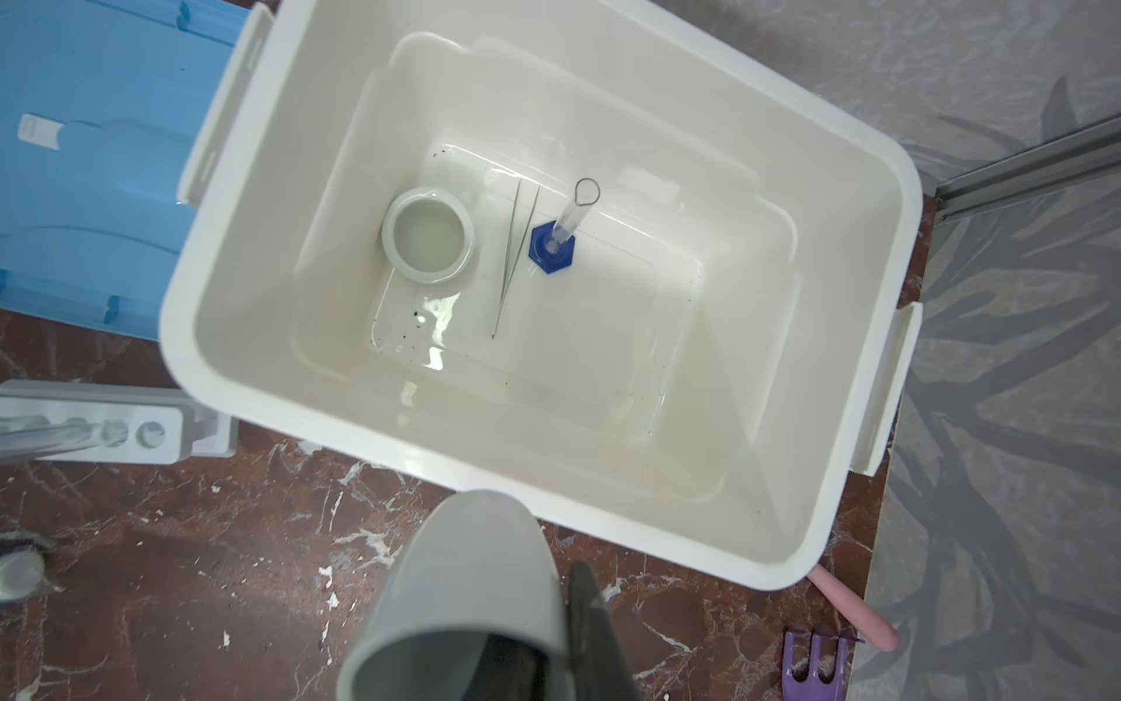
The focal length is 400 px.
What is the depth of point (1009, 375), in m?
0.386
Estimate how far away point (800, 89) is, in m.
0.205
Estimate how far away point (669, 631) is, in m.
0.379
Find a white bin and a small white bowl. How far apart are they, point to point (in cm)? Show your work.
White bin: pixel (675, 400), depth ≈ 35.7 cm
Small white bowl: pixel (426, 225), depth ≈ 32.7 cm
Offset in the image plane ≈ 25.7 cm
Depth offset = 35.7 − 32.7 = 3.0 cm
Straight-line distance = √(offset in the image plane² + depth offset²) = √(25.7² + 3.0²) = 25.9 cm
